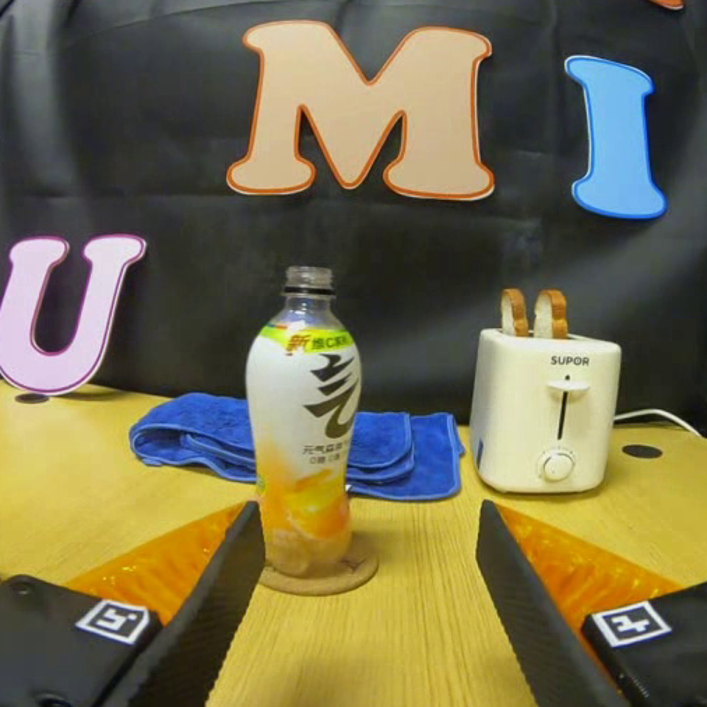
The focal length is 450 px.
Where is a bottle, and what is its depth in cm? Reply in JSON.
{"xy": [303, 365], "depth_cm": 21.3}
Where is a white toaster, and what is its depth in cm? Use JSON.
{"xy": [545, 379], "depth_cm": 37.8}
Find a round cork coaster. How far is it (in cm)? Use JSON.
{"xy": [347, 577], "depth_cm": 25.1}
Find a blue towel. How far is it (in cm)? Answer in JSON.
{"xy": [192, 431], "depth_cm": 41.3}
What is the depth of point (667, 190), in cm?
58.1
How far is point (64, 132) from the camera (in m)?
0.581
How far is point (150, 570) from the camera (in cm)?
8.6
